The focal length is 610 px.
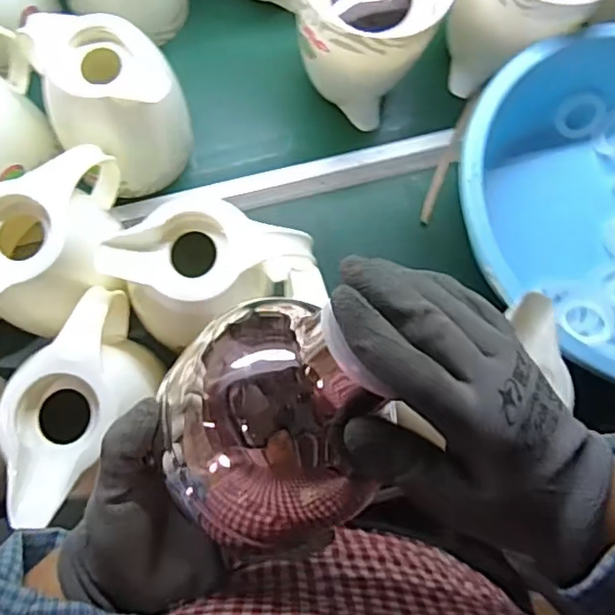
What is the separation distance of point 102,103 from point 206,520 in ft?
1.197

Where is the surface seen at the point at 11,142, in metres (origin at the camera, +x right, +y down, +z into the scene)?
(-0.306, -0.172, 0.586)

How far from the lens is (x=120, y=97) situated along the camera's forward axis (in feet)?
1.661

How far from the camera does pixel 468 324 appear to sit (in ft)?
1.024

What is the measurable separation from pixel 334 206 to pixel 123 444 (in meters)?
0.426

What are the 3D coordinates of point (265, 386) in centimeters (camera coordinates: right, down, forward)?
(-2.3, 3.8, 33.3)

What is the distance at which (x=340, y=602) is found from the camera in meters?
0.360

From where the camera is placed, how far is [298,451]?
336mm

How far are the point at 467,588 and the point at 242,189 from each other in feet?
1.431

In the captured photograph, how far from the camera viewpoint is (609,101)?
72.1 centimetres

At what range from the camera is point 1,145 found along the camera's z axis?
0.574 metres

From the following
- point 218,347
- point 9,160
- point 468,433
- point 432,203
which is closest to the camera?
point 468,433

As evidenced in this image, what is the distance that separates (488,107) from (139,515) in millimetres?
488

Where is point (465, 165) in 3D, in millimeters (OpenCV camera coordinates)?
(154, -144, 595)

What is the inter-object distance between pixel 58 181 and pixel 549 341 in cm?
42.8

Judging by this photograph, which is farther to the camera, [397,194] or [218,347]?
[397,194]

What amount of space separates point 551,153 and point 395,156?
20.5 cm

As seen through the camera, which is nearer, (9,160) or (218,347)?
(218,347)

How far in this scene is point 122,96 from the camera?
50.9 cm

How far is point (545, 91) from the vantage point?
2.200 feet

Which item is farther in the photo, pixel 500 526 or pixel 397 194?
pixel 397 194

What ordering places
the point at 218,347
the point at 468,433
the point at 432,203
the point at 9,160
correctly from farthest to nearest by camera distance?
1. the point at 432,203
2. the point at 9,160
3. the point at 218,347
4. the point at 468,433

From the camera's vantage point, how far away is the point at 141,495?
35.4cm
